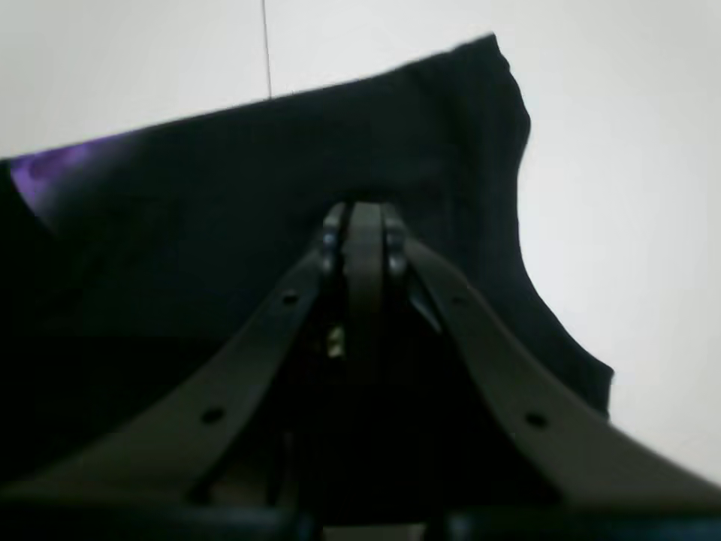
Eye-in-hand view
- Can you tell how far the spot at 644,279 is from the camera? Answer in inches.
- 8.2 in
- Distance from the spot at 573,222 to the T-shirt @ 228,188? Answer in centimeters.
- 17.5 cm
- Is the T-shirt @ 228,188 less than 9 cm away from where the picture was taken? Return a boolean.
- false
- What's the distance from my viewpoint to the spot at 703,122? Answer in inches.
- 8.6 in
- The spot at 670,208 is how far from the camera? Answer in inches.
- 8.4 in
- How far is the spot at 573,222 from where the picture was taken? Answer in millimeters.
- 214 mm
